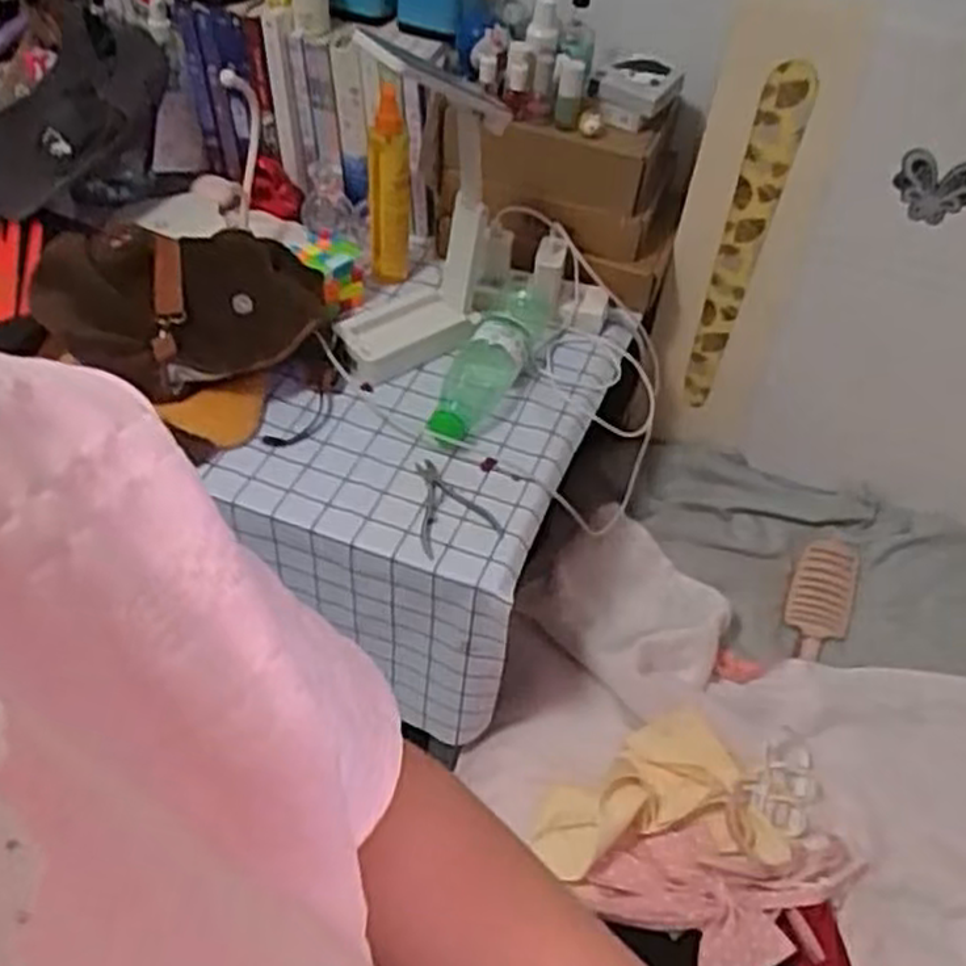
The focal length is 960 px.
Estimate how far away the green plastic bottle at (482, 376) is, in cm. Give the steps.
Endpoints: (535, 289), (434, 440)
Real size ≈ 18.6 cm
Size in the image = √((535 − 434)² + (440 − 289)²) = 182 px
Distance from the camera = focal length × real size ÷ size in the image = 960 × 18.6 ÷ 182 = 98.1 cm
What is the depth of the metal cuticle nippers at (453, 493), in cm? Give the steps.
Endpoints: (427, 459), (427, 557)
Real size ≈ 8.9 cm
Size in the image = 557 − 459 = 98 px
Distance from the camera = focal length × real size ÷ size in the image = 960 × 8.9 ÷ 98 = 87.2 cm
